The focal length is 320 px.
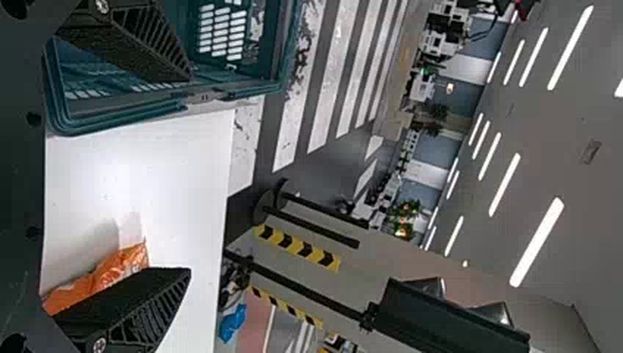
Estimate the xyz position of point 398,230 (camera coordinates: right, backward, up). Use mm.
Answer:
(2876, -10504, -1822)

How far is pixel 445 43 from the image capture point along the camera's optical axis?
8.571 meters

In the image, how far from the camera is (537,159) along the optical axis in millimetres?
4668

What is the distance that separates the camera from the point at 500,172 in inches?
252.47

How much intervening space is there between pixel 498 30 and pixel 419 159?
19.813 feet

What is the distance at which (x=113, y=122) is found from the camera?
0.723ft

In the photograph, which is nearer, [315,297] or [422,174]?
[315,297]

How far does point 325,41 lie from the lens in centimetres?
279.0

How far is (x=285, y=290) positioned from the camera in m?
2.832

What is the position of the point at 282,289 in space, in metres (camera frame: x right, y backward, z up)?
(-0.257, -2.838, -1.018)

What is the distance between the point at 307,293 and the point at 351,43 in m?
2.724

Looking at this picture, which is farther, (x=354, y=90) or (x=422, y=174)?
(x=422, y=174)

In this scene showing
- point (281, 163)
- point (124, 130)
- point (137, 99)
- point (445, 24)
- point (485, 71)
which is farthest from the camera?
point (485, 71)

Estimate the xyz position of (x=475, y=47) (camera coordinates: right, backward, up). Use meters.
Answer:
(6.770, -13.085, 5.268)

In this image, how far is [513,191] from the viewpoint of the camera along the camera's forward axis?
5208 mm

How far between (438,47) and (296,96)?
7.047 meters

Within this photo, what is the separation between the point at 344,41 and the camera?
322.3cm

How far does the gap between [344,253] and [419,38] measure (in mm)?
6082

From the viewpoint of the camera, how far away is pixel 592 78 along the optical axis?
151.56 inches

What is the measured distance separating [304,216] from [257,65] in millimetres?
2956

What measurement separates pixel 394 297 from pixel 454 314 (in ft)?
1.002

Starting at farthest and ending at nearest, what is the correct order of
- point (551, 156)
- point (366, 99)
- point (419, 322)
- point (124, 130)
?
point (366, 99) → point (551, 156) → point (419, 322) → point (124, 130)
